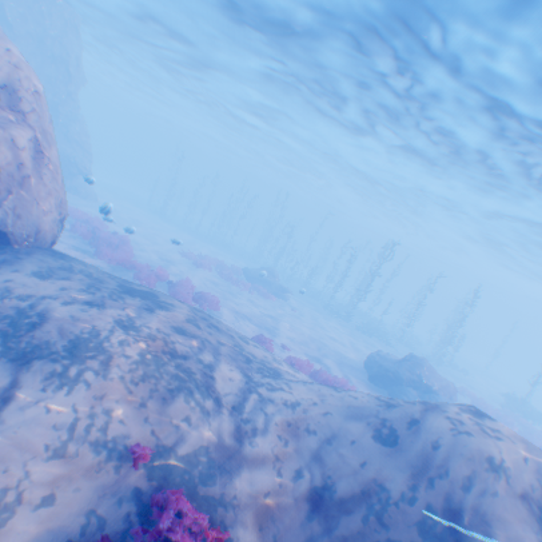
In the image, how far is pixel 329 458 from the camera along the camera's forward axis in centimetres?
665

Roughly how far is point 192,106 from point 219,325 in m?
44.8

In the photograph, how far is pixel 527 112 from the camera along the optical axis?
58.0ft

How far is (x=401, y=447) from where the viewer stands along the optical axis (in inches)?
267

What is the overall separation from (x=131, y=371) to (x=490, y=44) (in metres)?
15.0

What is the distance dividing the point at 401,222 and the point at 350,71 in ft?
139

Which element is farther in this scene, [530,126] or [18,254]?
[530,126]

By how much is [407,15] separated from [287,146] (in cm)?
3212

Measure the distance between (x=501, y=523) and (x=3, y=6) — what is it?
40.0 metres

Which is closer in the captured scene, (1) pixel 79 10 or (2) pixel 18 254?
(2) pixel 18 254

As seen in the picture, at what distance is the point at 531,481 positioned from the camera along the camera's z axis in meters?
6.44

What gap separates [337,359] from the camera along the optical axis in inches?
879

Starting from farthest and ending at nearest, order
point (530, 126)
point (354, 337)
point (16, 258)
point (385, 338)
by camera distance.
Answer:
1. point (385, 338)
2. point (354, 337)
3. point (530, 126)
4. point (16, 258)

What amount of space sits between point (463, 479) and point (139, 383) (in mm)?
5192

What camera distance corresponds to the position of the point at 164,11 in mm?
25685

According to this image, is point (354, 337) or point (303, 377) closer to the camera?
point (303, 377)

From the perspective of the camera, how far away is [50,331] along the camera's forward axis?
7150 mm

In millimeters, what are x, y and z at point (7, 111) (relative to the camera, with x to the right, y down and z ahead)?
(-6758, -3999, 11088)

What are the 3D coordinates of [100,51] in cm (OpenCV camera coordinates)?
(-1749, -2201, 4550)

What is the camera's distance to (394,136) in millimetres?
27806

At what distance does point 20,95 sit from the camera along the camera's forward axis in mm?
11547

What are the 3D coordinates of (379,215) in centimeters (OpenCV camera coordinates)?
(1578, -766, 6510)

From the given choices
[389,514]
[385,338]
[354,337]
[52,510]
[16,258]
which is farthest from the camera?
[385,338]
